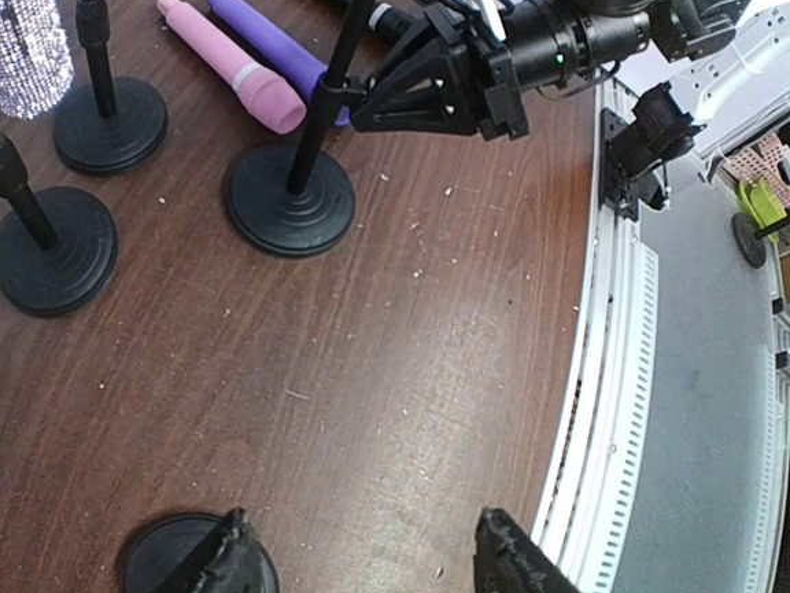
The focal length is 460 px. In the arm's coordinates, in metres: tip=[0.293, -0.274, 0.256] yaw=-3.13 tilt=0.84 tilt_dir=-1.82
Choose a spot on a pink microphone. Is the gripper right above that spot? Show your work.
Pink microphone: pixel (266, 95)
Where the gripper would land: (273, 486)
Offset right in the picture ~ -0.035 m
Offset up in the picture ~ 0.318 m
Picture right, in the arm's axes = (cos(yaw), sin(yaw)) = (cos(-3.13), sin(-3.13)) = (-1.000, -0.012)
Picture up, in the arm's axes = (-sin(yaw), cos(yaw)) = (0.012, -1.000)
Move = offset right * picture right + offset up * picture up = -0.035 * (-1.000, -0.012) + 0.318 * (0.012, -1.000) = (0.039, -0.318) m
Target = tip + move = (0.293, -0.274) + (0.039, -0.318) = (0.332, -0.592) m
Length of the move = sqrt(0.039**2 + (-0.318)**2) = 0.320 m
Lined up (within 0.02 m)? 0.320 >= 0.02, so no
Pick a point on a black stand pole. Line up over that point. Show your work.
Black stand pole: pixel (111, 122)
Where the gripper would land: (273, 486)
Offset right in the picture ~ -0.171 m
Offset up in the picture ~ 0.280 m
Picture right, in the arm's axes = (cos(yaw), sin(yaw)) = (cos(-3.13), sin(-3.13)) = (-1.000, -0.012)
Picture up, in the arm's axes = (-sin(yaw), cos(yaw)) = (0.012, -1.000)
Move = offset right * picture right + offset up * picture up = -0.171 * (-1.000, -0.012) + 0.280 * (0.012, -1.000) = (0.174, -0.278) m
Target = tip + move = (0.293, -0.274) + (0.174, -0.278) = (0.467, -0.552) m
Length of the move = sqrt(0.174**2 + (-0.278)**2) = 0.328 m
Lined up already (within 0.02 m)? 0.328 >= 0.02, so no
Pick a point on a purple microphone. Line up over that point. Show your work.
Purple microphone: pixel (288, 56)
Where the gripper would land: (273, 486)
Offset right in the picture ~ -0.022 m (as if seen from straight overhead; perspective puts the point's pixel right of the landing spot)
Offset up in the picture ~ 0.384 m
Picture right, in the arm's axes = (cos(yaw), sin(yaw)) = (cos(-3.13), sin(-3.13)) = (-1.000, -0.012)
Picture up, in the arm's axes = (-sin(yaw), cos(yaw)) = (0.012, -1.000)
Move = offset right * picture right + offset up * picture up = -0.022 * (-1.000, -0.012) + 0.384 * (0.012, -1.000) = (0.027, -0.384) m
Target = tip + move = (0.293, -0.274) + (0.027, -0.384) = (0.320, -0.658) m
Length of the move = sqrt(0.027**2 + (-0.384)**2) = 0.385 m
Lined up already (within 0.02 m)? 0.385 >= 0.02, so no
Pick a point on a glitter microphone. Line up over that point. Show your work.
Glitter microphone: pixel (29, 43)
Where the gripper would land: (273, 486)
Offset right in the picture ~ -0.124 m
Offset up in the picture ~ 0.141 m
Picture right, in the arm's axes = (cos(yaw), sin(yaw)) = (cos(-3.13), sin(-3.13)) = (-1.000, -0.012)
Picture up, in the arm's axes = (-sin(yaw), cos(yaw)) = (0.012, -1.000)
Move = offset right * picture right + offset up * picture up = -0.124 * (-1.000, -0.012) + 0.141 * (0.012, -1.000) = (0.126, -0.140) m
Target = tip + move = (0.293, -0.274) + (0.126, -0.140) = (0.419, -0.414) m
Length of the move = sqrt(0.126**2 + (-0.140)**2) = 0.188 m
Lined up already (within 0.02 m)? 0.188 >= 0.02, so no
